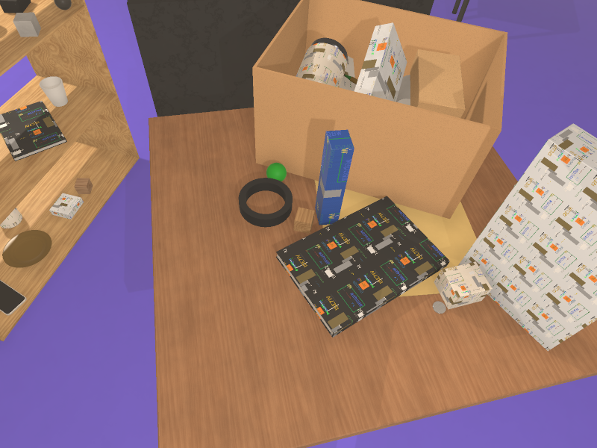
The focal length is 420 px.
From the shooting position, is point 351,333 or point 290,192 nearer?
point 351,333

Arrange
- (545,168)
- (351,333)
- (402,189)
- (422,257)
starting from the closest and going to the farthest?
(545,168) → (351,333) → (422,257) → (402,189)

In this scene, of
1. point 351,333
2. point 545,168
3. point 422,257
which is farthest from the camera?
point 422,257

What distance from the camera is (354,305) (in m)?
0.661

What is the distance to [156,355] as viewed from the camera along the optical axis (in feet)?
2.019

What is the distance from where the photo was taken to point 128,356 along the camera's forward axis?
123.2 centimetres

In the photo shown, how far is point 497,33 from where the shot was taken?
31.40 inches

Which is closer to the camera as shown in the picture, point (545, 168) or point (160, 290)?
point (545, 168)

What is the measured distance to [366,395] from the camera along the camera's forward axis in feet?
1.964

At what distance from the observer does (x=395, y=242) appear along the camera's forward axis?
73.8cm

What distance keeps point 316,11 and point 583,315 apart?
2.431 feet

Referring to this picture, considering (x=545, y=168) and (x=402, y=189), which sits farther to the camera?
(x=402, y=189)

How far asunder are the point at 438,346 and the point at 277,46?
1.917 ft

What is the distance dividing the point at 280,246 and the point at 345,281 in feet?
0.438

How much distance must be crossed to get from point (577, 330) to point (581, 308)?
0.043 metres

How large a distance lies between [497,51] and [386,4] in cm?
37.8

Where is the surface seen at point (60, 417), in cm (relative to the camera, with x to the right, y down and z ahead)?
(-64.3, 52.2, 112.6)

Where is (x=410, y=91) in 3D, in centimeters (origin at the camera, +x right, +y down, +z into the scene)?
(22.0, -25.9, 81.5)

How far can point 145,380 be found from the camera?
119.5cm

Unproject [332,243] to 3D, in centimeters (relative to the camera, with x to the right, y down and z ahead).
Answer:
(6.0, 3.3, 72.9)

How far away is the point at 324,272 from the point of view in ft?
2.274

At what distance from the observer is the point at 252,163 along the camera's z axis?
857mm
